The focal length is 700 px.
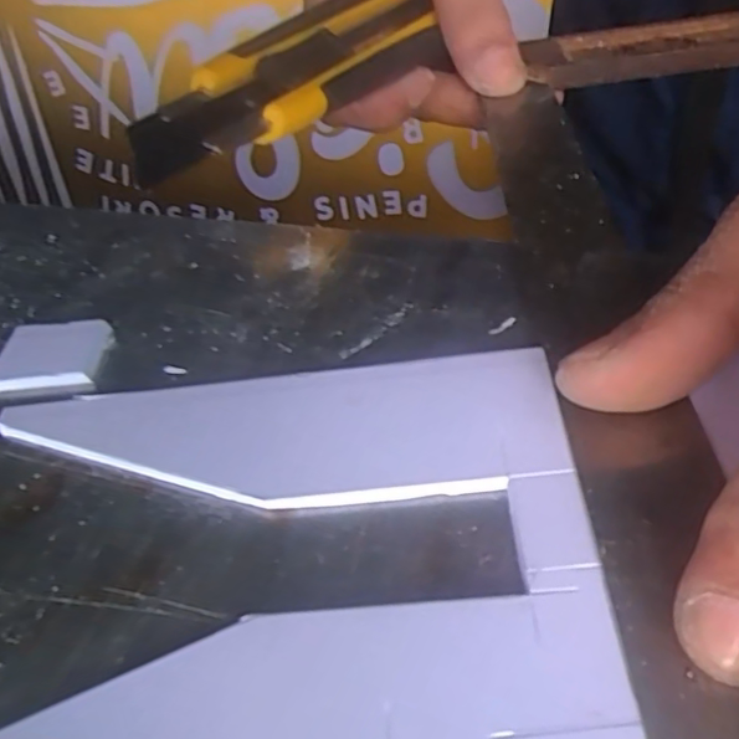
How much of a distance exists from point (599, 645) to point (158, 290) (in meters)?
0.139

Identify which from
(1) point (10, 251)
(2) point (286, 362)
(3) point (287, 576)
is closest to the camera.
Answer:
(3) point (287, 576)

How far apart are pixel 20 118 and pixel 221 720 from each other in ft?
3.226

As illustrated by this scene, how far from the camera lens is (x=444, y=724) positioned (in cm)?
10.2

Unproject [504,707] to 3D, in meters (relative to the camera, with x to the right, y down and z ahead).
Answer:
(0.020, 0.050, 0.102)

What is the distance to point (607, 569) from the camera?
0.372ft

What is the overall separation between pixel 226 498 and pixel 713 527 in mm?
88

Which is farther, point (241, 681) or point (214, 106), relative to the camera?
point (214, 106)

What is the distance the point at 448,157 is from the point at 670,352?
751mm

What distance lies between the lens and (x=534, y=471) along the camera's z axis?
0.425 feet

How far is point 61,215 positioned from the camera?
220 millimetres

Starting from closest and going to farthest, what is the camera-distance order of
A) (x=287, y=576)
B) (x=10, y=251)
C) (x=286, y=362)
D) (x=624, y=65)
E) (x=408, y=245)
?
(x=287, y=576) < (x=286, y=362) < (x=408, y=245) < (x=10, y=251) < (x=624, y=65)

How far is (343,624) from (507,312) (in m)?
0.082

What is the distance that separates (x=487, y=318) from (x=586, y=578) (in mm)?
69

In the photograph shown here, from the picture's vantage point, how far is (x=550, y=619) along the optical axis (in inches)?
4.33

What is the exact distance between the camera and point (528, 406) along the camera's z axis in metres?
0.140

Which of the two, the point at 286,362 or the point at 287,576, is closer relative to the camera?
the point at 287,576

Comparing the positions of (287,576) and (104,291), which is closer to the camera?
(287,576)

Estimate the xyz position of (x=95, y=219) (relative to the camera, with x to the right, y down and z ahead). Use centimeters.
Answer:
(-8.1, -4.5, 21.6)

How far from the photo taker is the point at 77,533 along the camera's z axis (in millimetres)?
139

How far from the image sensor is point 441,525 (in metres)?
0.129

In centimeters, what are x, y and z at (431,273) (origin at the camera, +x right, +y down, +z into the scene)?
(1.6, -2.4, 17.8)

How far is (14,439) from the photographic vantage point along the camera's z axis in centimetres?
15.8
